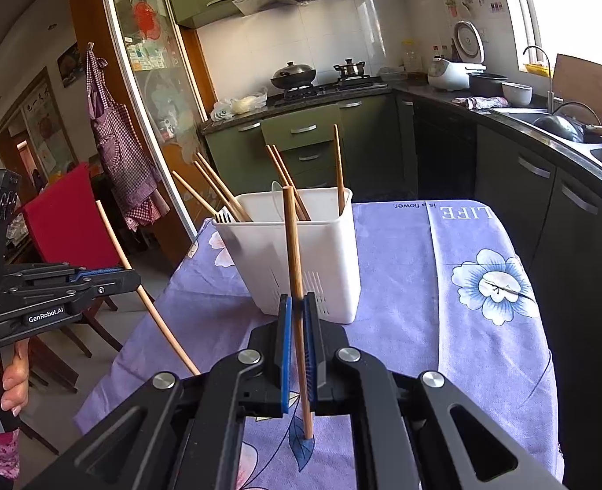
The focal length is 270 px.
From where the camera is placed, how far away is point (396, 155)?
1682mm

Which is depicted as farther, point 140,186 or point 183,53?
point 183,53

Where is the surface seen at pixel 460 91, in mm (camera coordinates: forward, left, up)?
(1022, -802, 753)

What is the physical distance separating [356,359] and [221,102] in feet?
6.64

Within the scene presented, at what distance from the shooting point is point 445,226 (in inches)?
16.56

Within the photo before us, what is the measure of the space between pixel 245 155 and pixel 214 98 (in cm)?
71.2

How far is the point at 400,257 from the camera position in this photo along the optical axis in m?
0.39

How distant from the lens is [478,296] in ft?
0.97

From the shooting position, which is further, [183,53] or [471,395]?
[183,53]

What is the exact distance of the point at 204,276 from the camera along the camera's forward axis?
46.8 centimetres

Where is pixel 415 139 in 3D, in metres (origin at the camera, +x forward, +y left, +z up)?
(1.368, -0.655, 0.593)

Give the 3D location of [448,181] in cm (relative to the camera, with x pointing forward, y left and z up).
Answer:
(111.2, -69.1, 29.3)

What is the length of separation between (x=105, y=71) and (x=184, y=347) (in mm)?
1339

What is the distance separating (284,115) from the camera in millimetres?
1452

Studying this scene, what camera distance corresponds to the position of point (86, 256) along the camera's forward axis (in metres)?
0.96

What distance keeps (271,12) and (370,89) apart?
105.7 centimetres

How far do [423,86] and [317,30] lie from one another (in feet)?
3.21

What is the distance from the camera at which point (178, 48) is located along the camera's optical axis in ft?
4.34

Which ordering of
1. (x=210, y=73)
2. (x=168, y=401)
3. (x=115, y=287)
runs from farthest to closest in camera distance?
1. (x=210, y=73)
2. (x=115, y=287)
3. (x=168, y=401)

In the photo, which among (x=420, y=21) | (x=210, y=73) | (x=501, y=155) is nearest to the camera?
(x=501, y=155)

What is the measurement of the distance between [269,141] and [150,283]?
1.28 meters

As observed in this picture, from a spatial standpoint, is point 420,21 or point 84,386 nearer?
point 84,386

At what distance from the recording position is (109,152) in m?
0.97
